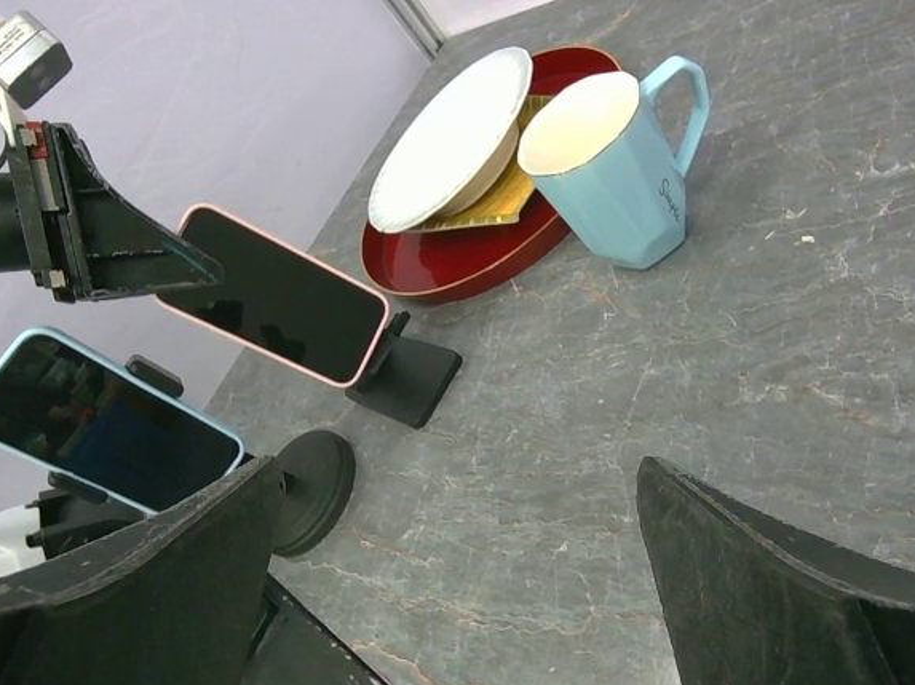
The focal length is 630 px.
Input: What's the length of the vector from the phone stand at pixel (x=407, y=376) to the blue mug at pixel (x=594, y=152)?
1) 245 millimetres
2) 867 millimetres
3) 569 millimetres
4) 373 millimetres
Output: 1) 245 millimetres
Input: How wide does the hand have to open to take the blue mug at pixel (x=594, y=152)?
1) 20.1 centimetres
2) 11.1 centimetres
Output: 2) 11.1 centimetres
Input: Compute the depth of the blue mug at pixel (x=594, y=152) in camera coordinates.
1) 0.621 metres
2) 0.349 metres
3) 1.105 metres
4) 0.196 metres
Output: 2) 0.349 metres
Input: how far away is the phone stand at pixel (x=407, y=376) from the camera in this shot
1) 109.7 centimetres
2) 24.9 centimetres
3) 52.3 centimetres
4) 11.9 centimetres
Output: 3) 52.3 centimetres
